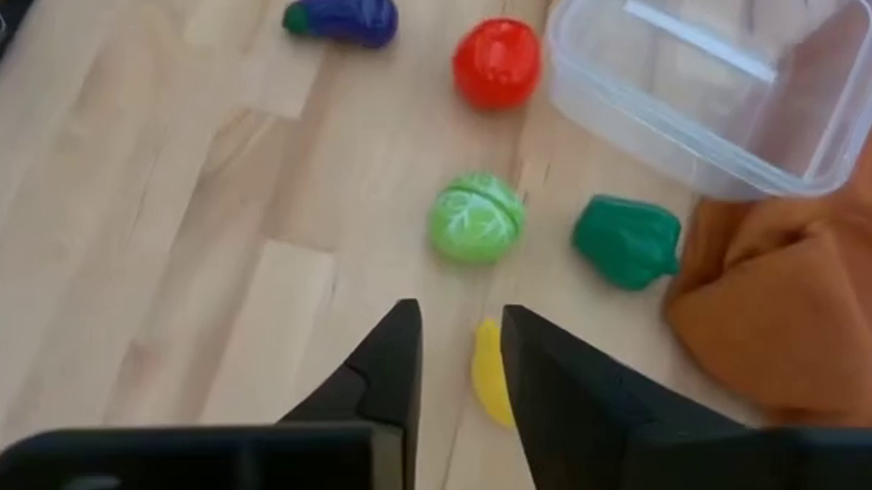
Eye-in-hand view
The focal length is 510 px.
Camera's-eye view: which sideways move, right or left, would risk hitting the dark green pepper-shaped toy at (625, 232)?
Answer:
right
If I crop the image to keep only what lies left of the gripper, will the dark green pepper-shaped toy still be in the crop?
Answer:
no
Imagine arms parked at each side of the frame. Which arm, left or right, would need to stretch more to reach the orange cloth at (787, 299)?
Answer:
left
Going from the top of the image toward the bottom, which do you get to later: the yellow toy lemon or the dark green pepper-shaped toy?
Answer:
the yellow toy lemon
